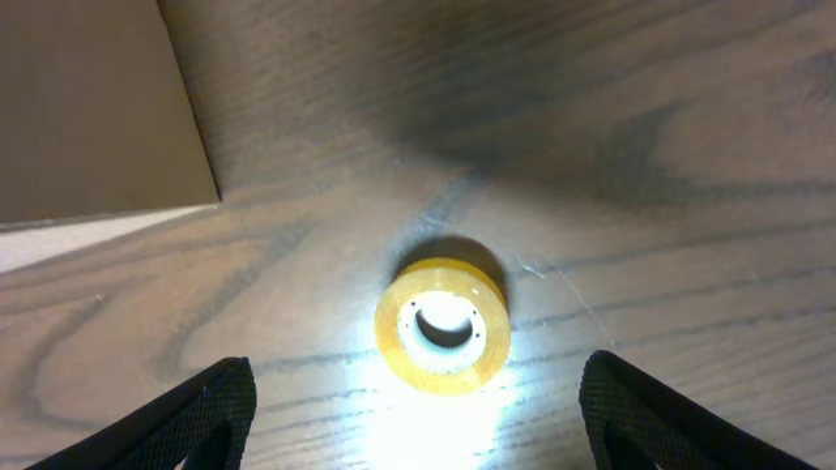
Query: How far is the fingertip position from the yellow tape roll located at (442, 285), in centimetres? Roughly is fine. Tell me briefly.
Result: Estimated at 8 cm.
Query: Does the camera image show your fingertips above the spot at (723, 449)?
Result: Yes.
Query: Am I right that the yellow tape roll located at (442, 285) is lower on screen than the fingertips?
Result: No.
